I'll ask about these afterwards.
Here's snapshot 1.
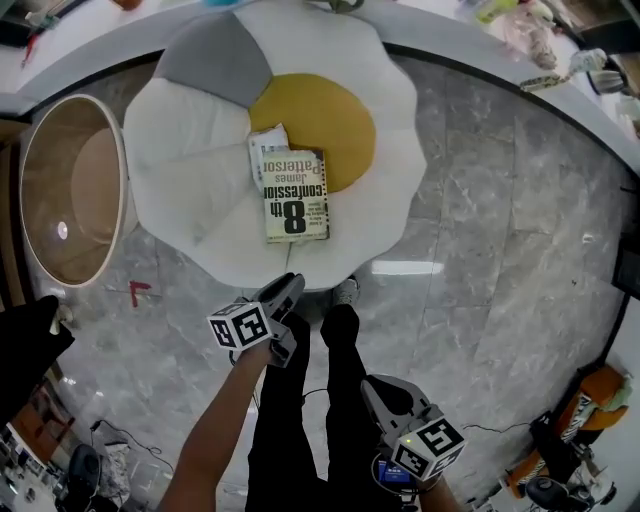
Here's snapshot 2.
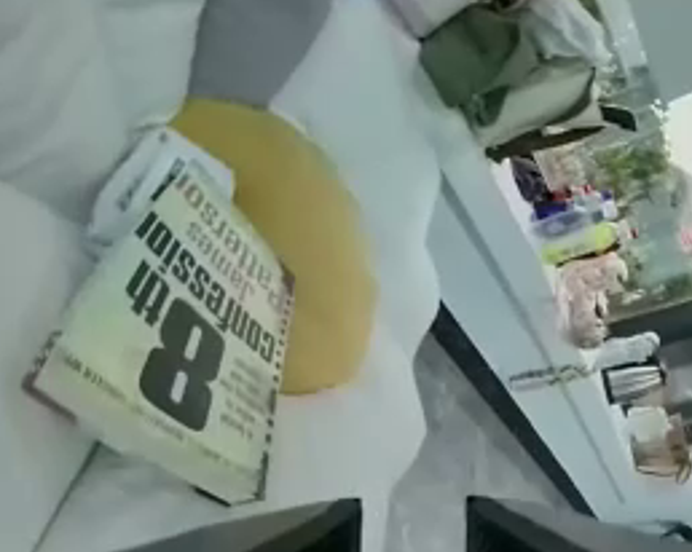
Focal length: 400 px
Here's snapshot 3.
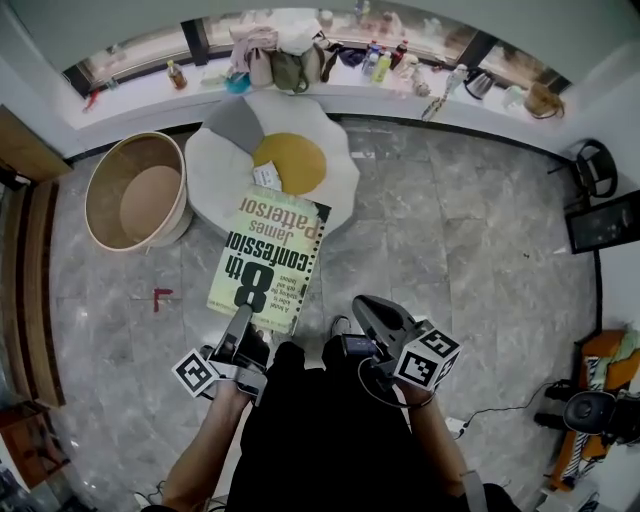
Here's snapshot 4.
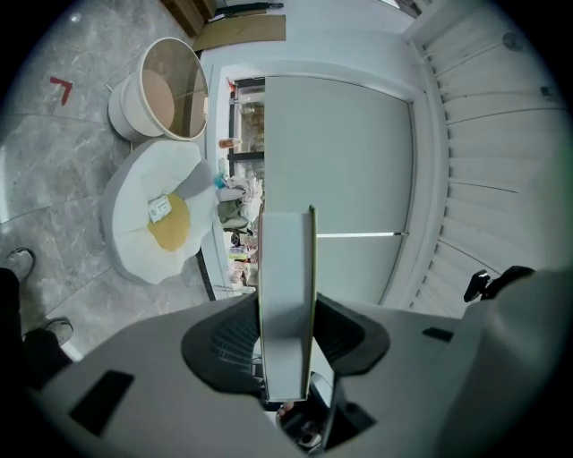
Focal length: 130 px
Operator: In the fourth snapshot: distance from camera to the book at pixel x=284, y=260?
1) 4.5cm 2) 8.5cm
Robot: 2)
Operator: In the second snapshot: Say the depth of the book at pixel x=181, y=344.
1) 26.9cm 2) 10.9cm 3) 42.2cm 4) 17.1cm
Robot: 1)
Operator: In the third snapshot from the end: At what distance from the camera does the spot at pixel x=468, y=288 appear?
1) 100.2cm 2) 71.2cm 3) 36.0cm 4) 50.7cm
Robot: 1)
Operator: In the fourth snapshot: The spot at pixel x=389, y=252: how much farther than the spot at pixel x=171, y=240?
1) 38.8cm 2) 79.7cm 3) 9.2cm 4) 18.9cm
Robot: 2)
